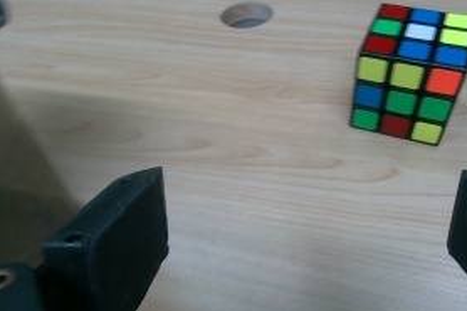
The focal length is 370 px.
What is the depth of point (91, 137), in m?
0.25
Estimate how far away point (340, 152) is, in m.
0.23
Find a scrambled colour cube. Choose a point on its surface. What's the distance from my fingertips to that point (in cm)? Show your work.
Where the fingertips would meet: pixel (300, 194), depth ≈ 11.2 cm
Scrambled colour cube: pixel (414, 52), depth ≈ 19.0 cm
Ahead = object depth - fingertip depth = 19.0 - 11.2 = 7.8 cm
Right of the fingertips ≈ 6.6 cm
Down from the fingertips ≈ -6.9 cm
Total distance = √(ahead² + right² + down²) = √(7.8² + 6.6² + (-6.9)²) = 12.3 cm
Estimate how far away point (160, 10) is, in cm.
35.8
